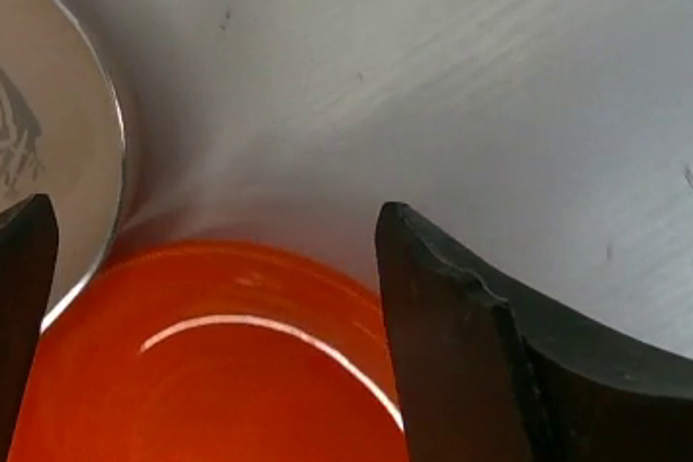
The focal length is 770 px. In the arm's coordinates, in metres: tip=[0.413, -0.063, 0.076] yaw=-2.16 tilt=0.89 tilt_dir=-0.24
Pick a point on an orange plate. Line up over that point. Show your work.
Orange plate: pixel (210, 441)
Going straight down, the gripper lands at: (310, 183)
Gap right in the image ≈ -0.028 m
Gap up in the image ≈ -0.075 m
Image right, in the arm's axes = (cos(yaw), sin(yaw)) = (cos(-2.16), sin(-2.16)) = (-0.556, -0.831)
Image up, in the arm's axes = (-sin(yaw), cos(yaw)) = (0.831, -0.556)
Move = gap right · image right + gap up · image up = -0.028 · (-0.556, -0.831) + (-0.075) · (0.831, -0.556) = (-0.047, 0.065) m
Target = tip + move = (0.413, -0.063) + (-0.047, 0.065) = (0.366, 0.002) m
Distance to move = √((-0.047)² + 0.065²) = 0.080 m
Lined up to begin with (within 0.02 m)? 0.080 ≥ 0.02, so no
